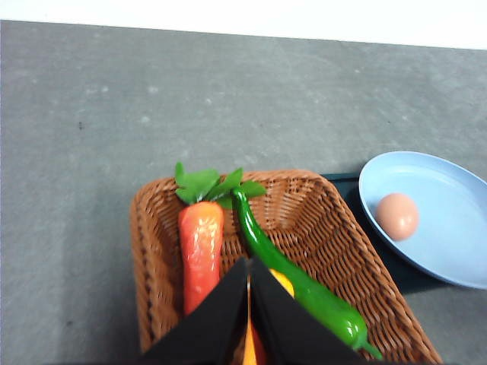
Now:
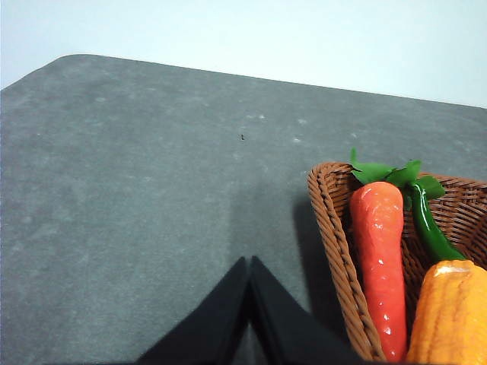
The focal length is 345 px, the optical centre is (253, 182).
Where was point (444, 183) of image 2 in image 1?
[268, 180]
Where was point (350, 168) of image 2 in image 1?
[176, 185]
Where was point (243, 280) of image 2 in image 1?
on the gripper
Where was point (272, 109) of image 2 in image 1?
[118, 76]
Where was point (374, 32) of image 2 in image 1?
out of view
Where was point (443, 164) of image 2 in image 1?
[291, 125]
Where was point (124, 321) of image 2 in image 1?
out of view
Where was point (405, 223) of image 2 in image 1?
[235, 224]
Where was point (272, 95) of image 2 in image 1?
[119, 52]
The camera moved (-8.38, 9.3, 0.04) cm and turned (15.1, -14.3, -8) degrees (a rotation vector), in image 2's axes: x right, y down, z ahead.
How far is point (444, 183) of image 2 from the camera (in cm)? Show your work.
In image 1: (268, 180)
Lens distortion: small
Corrected for the turn = (268, 180) rotated by (-15.1, 14.3, 8) degrees = (353, 284)
Shift in y = 284 - 183 = 101 px
Pixels from centre = 284 - 182 = 102 px
Depth = (focal length * move down - pixels from centre * move ahead) / shift = (345 * 9.3 - 102 * 0.04) / 101 = (3208.5 - 4.08) / 101 = 3204.42 / 101 = 31.7 cm
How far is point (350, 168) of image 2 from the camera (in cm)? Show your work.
In image 1: (176, 185)
Lens distortion: small
Corrected for the turn = (176, 185) rotated by (-15.1, 14.3, 8) degrees = (256, 272)
Shift in y = 272 - 168 = 104 px
Pixels from centre = 272 - 182 = 90 px
Depth = (focal length * move down - pixels from centre * move ahead) / shift = (345 * 9.3 - 90 * 0.04) / 104 = (3208.5 - 3.6) / 104 = 3204.9 / 104 = 30.8 cm
